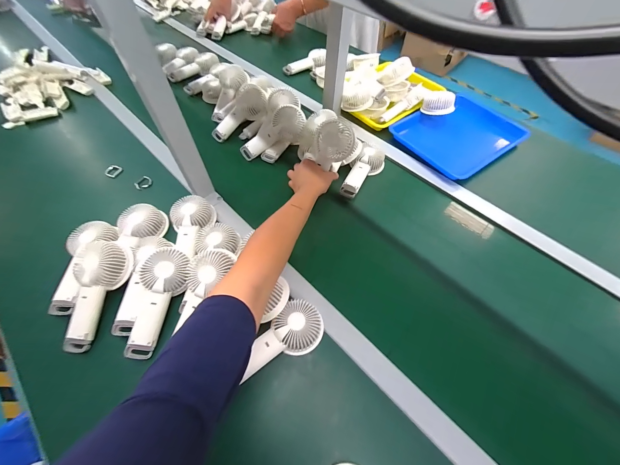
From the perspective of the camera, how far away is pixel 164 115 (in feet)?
1.43

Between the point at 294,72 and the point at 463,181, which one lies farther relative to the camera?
the point at 294,72

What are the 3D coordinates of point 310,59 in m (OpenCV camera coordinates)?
(0.002, -0.604, 0.917)

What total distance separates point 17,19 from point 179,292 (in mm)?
1708

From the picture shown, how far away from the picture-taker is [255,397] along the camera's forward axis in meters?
0.39

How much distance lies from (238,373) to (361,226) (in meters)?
0.37

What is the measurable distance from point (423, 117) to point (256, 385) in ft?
2.63

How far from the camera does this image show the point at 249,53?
1.12m

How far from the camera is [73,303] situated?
451 millimetres

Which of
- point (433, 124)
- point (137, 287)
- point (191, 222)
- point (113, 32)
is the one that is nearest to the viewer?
point (113, 32)

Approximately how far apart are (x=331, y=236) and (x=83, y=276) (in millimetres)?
441

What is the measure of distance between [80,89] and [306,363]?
109.2 cm

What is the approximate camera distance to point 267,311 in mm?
426

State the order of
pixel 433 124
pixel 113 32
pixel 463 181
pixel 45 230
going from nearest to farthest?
pixel 113 32, pixel 463 181, pixel 433 124, pixel 45 230

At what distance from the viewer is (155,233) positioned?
535mm

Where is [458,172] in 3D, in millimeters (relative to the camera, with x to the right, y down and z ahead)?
(372, -150, 661)

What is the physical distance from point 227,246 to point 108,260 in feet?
0.64

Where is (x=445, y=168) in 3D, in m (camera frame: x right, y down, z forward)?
(0.348, -0.165, 0.676)

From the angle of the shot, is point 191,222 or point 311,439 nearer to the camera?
point 311,439

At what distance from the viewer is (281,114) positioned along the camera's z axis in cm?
65.4

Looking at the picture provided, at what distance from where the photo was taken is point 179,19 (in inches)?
46.16

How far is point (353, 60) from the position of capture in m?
0.89

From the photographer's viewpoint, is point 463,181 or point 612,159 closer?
point 463,181
